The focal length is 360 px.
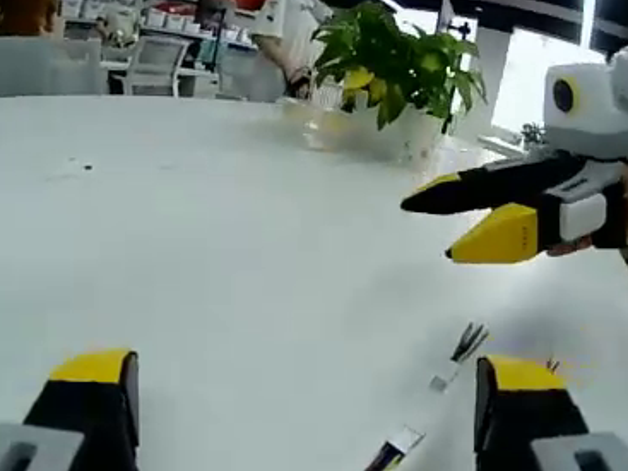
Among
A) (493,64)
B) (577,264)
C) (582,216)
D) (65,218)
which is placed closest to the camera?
(582,216)

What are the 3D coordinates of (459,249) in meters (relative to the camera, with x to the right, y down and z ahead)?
(0.075, 0.008, 0.177)

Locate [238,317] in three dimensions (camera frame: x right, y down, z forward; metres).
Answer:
(-0.042, 0.047, 0.199)

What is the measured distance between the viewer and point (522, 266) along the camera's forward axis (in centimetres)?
35.1

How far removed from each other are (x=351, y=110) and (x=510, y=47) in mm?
5219

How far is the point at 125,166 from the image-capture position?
36.8cm

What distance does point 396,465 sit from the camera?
128 millimetres

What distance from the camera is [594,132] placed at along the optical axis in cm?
17.2

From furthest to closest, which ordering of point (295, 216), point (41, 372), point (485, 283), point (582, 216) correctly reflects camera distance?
point (295, 216) → point (485, 283) → point (582, 216) → point (41, 372)

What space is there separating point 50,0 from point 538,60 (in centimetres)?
564.7

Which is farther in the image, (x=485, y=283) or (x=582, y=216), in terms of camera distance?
(x=485, y=283)

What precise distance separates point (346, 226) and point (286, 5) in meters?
1.41

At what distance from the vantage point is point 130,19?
127.34 inches

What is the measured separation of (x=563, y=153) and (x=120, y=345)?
0.995 ft

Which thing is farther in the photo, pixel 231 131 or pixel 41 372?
pixel 231 131

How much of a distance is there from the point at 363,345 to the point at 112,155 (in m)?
0.38

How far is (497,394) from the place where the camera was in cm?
8.7

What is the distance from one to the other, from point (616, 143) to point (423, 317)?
174mm

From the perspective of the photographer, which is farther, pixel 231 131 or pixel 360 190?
pixel 231 131

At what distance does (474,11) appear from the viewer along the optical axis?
174.39 inches

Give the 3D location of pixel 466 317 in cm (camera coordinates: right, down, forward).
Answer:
(11.0, 6.2, 24.3)

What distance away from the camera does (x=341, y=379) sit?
0.562 ft

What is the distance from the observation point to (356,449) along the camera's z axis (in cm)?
13.3
